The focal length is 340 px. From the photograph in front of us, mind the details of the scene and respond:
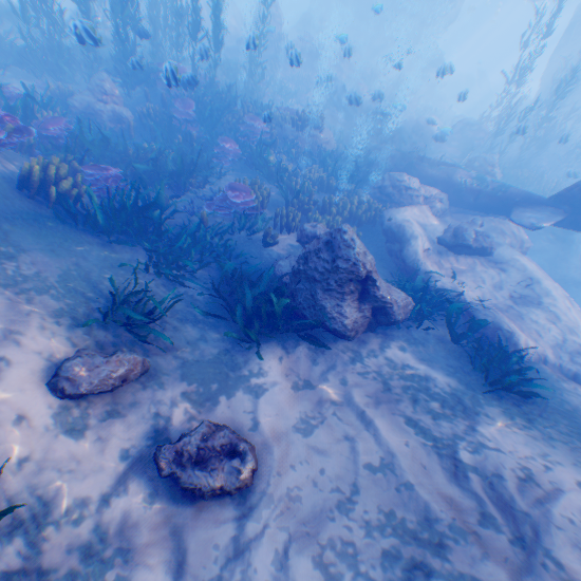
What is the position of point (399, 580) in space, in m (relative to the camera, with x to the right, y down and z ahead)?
(1.14, 3.02, 3.38)

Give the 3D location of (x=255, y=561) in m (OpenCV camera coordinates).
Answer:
(-0.40, 3.05, 3.67)

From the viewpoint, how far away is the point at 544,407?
19.4ft

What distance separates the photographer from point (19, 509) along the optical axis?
11.4 ft

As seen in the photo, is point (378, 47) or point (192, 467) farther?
point (378, 47)

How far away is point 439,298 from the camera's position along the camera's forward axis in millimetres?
8935

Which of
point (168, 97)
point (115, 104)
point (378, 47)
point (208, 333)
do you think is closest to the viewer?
point (208, 333)

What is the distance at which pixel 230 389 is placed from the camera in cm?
578

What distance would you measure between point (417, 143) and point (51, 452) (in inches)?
826

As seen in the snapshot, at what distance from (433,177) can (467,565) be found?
13384mm

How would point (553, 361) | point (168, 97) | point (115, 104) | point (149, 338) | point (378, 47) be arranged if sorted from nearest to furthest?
point (149, 338)
point (553, 361)
point (115, 104)
point (168, 97)
point (378, 47)

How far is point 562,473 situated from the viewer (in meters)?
4.39

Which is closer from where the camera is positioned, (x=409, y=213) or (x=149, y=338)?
(x=149, y=338)

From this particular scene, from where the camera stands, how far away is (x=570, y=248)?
55.1ft

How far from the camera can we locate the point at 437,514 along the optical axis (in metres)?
3.90

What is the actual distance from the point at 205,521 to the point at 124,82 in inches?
602

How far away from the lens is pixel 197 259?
837cm

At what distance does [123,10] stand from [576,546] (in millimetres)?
17522

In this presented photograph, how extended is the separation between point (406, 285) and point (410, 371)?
2882 mm

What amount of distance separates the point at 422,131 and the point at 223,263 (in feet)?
55.6

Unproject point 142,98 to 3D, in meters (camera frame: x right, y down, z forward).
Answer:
(-5.99, -7.71, 14.06)

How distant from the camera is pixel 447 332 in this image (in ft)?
26.3
